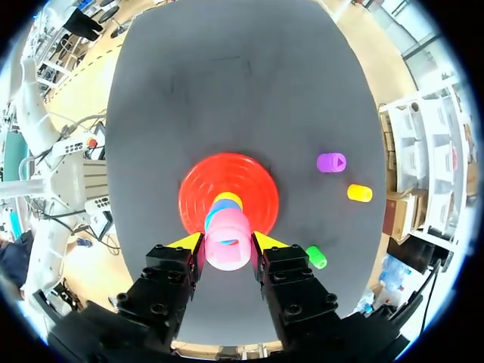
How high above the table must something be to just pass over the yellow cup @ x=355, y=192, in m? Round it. Around 0.05 m.
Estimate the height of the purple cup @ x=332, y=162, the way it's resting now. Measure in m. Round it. Around 0.05 m.
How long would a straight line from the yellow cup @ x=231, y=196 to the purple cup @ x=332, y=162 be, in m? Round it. Around 0.17 m.
